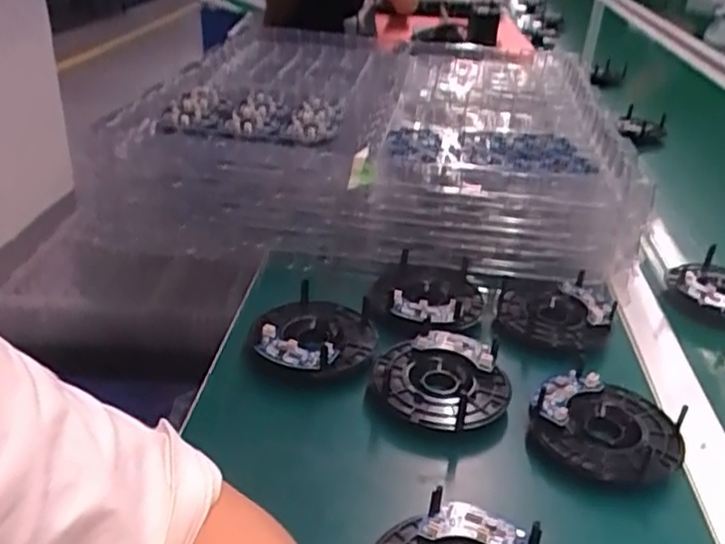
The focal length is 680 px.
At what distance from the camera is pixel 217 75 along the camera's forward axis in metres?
0.899

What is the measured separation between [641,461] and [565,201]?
0.254 meters

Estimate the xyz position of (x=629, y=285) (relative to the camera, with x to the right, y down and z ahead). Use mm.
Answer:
(257, 13, 658)

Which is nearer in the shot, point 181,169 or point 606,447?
point 606,447

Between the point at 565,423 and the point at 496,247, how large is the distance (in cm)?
20.8

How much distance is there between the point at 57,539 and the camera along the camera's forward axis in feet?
0.771

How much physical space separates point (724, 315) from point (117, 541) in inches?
22.79

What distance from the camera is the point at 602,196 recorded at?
61.6 cm

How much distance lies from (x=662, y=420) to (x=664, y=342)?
182mm

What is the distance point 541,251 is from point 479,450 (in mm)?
230

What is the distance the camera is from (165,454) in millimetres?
291

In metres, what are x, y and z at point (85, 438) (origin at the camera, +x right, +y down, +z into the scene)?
(-0.102, 0.061, 0.252)

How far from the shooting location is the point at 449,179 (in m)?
0.657

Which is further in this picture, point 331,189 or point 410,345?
point 331,189

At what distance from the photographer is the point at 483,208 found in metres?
0.617

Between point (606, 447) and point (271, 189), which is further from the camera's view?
point (271, 189)

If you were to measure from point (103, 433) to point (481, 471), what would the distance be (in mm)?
277

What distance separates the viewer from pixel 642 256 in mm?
652

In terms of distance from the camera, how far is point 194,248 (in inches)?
28.42

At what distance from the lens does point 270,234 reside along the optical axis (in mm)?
667

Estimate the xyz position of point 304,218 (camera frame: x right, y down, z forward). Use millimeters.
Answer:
(-56, -52, 660)

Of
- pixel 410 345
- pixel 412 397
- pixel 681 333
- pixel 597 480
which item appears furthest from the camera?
pixel 681 333

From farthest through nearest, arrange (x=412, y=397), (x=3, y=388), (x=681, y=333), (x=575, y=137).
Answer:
(x=575, y=137) → (x=681, y=333) → (x=412, y=397) → (x=3, y=388)
